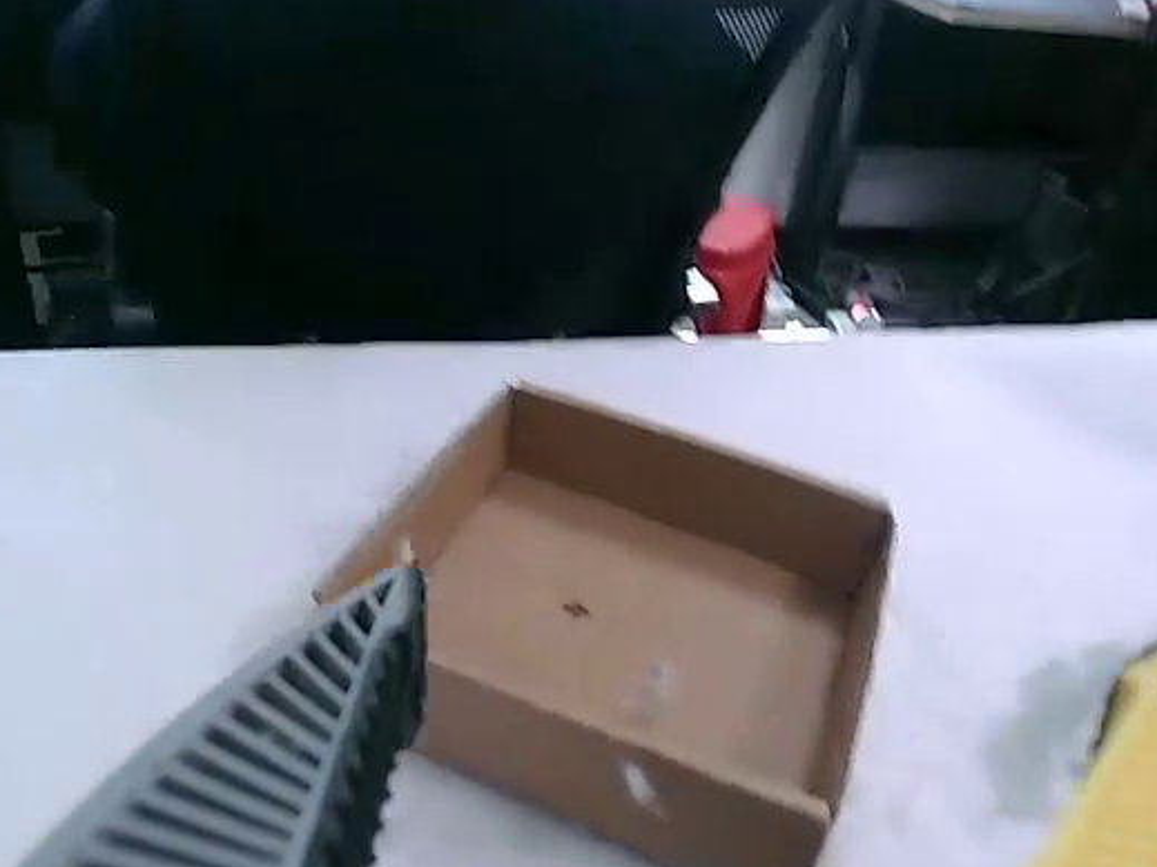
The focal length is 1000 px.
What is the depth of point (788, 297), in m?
1.893
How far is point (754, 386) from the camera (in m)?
0.524
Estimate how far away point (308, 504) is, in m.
0.407
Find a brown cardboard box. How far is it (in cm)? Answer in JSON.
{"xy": [656, 600], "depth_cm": 37.3}
